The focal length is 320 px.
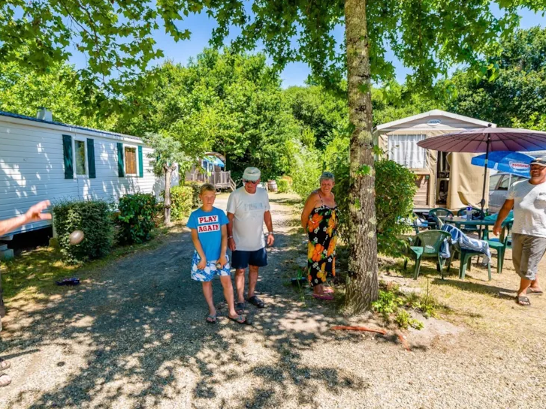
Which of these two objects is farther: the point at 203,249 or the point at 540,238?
the point at 540,238

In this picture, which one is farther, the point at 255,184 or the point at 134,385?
the point at 255,184

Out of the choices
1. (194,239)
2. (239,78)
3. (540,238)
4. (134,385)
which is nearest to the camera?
(134,385)

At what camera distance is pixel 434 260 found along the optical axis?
693 centimetres

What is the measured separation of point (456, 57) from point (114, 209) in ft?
27.0

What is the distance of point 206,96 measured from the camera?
78.6 feet

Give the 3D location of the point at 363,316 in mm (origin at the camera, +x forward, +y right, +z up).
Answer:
(4133, 1106, -1387)

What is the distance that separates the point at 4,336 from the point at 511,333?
231 inches

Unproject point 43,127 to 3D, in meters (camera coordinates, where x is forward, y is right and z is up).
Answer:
(8.71, -6.59, 2.21)

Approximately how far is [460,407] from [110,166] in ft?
40.3

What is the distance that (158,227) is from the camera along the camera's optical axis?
11.2m

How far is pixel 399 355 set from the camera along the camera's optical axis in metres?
3.38

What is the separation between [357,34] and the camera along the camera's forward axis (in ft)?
12.6

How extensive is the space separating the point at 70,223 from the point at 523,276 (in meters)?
7.94

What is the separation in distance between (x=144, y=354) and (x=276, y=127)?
25.5m

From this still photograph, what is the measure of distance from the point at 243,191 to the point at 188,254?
12.9ft

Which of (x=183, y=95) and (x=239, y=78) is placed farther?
(x=239, y=78)

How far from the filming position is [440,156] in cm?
1327

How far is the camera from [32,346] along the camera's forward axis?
136 inches

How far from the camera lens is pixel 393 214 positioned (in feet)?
18.1

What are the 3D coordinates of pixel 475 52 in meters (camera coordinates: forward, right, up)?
(4.89, 2.88, 2.19)

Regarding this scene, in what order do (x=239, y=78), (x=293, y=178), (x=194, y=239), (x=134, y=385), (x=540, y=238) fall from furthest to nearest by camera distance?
1. (x=239, y=78)
2. (x=293, y=178)
3. (x=540, y=238)
4. (x=194, y=239)
5. (x=134, y=385)

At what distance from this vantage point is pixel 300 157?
18163mm
